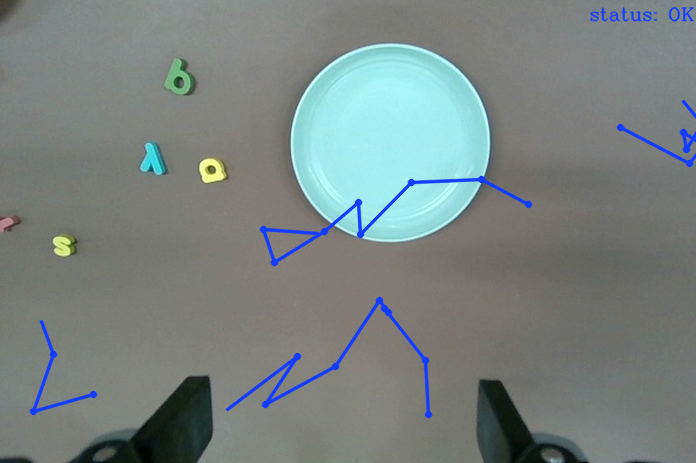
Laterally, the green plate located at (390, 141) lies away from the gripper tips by 2.6 cm to the right.
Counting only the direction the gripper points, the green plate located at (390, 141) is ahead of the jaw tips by 32.3 cm.
